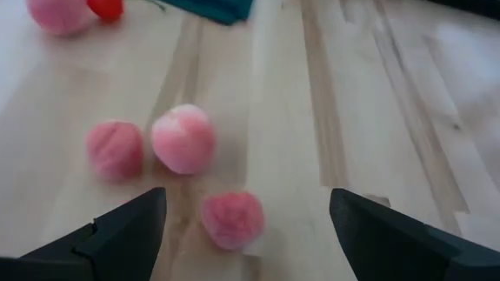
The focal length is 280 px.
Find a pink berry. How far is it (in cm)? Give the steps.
Pixel: (232, 214)
Edge pixels: (203, 226), (263, 216)
Size in pixels = √((263 − 203)² + (226 − 216)²) = 61 px
Physical size ≈ 2.7 cm
Distance from the camera = focal length × physical size / size in pixels = 280 × 2.7 / 61 = 12.4 cm
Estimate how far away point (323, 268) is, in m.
0.14
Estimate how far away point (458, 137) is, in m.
0.21
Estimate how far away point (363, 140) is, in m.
0.19
